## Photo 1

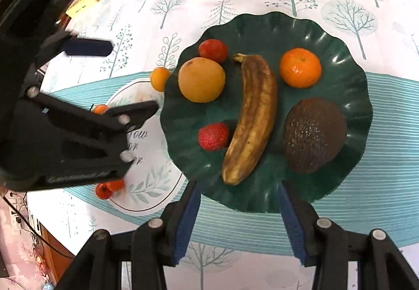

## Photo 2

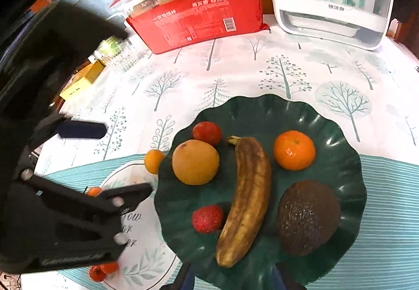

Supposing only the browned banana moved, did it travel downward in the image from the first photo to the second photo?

yes

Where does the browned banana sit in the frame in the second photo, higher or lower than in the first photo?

lower

